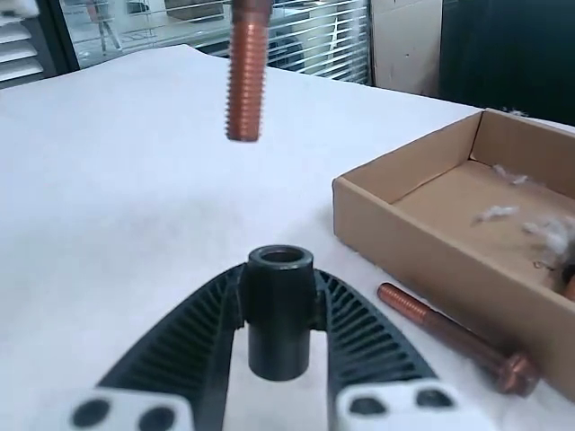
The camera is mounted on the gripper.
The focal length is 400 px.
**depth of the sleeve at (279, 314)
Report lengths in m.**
That's 0.12 m.

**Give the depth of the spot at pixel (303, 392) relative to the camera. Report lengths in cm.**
I'd estimate 19 cm.

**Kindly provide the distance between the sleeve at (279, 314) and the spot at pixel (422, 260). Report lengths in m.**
Estimated: 0.12 m.

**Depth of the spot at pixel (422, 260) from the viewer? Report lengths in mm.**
Depth: 213 mm.

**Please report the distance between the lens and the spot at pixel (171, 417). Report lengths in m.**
0.07 m or so.

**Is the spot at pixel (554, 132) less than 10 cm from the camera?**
no

